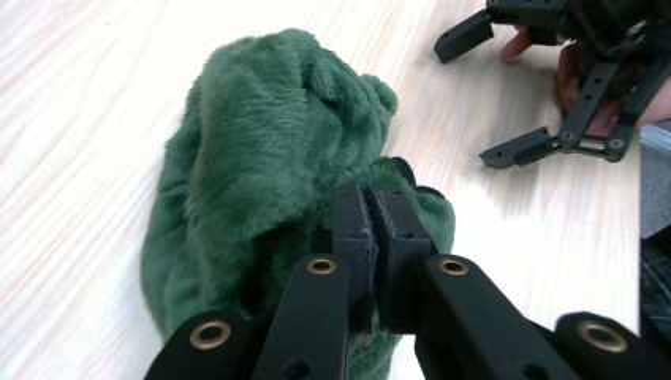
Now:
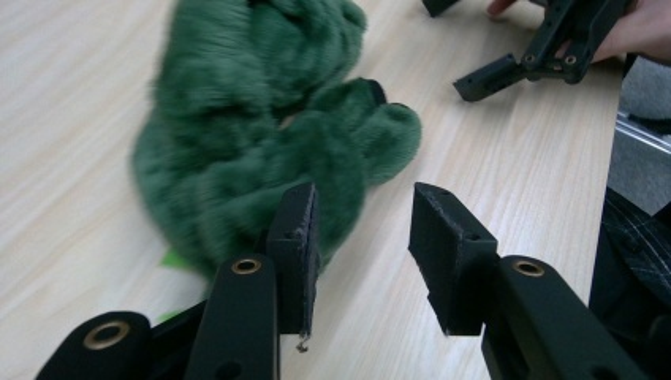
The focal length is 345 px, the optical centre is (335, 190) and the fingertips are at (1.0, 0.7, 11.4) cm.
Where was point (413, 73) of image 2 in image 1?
[431, 136]
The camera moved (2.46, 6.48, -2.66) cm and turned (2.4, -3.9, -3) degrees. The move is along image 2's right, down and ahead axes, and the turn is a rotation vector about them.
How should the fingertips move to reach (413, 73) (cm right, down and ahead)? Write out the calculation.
Same point in image 1: (431, 136)
Lens distortion: small
Without the rotation = (431, 136) rotated by (-2.4, 3.9, 3) degrees = (459, 155)
Shift in y = 155 - 73 = 82 px
Pixels from centre = 155 - 190 = -35 px
Depth = (focal length * move down - pixels from centre * move ahead) / shift = (345 * 6.48 - (-35) * (-2.66)) / 82 = (2235.6 - 93.1) / 82 = 2142.5 / 82 = 26.1 cm
Right of the camera = (x - centre x) * depth / focal length = (413 - 335) * 26.1 / 345 = 5.9 cm
Down from the camera = (y - centre y) * depth / focal length = (73 - 190) * 26.1 / 345 = -8.9 cm
Offset = (right, down, depth) - fingertips = (5.9, -8.9, 26.1) - (1.0, 0.7, 11.4) = (4.9, -9.6, 14.7) cm
Between the fingers? no
